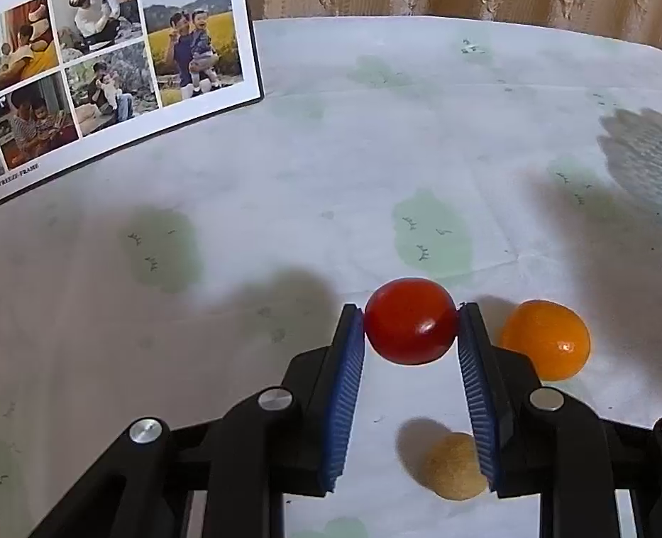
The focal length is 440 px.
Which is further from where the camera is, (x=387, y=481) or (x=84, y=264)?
(x=84, y=264)

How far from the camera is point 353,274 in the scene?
0.22m

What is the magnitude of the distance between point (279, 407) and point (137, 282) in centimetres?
16.8

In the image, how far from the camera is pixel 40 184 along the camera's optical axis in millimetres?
266

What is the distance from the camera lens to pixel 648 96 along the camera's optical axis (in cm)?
35.8

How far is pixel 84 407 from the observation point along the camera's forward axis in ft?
0.57

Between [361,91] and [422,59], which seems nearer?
[361,91]

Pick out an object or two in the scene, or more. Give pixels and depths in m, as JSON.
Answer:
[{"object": "small tan fruit", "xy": [455, 465], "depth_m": 0.144}, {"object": "photo collage board", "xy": [75, 64], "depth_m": 0.241}, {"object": "round table", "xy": [345, 135], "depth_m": 0.296}, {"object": "red tomato", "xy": [410, 319], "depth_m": 0.119}]

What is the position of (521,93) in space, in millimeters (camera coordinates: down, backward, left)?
(-156, -340, -168)

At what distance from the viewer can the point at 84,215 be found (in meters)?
0.25

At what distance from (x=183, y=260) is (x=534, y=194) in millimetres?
220

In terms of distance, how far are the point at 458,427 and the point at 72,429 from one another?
17.4cm

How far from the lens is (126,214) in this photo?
0.25m

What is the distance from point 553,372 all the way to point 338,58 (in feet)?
1.07

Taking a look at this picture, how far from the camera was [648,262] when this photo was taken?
0.22m

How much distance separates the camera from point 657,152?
0.960 feet

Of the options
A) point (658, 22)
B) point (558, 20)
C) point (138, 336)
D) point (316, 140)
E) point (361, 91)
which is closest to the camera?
point (138, 336)

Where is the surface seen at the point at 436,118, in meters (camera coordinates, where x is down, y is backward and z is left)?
(-0.114, -0.310, -0.078)
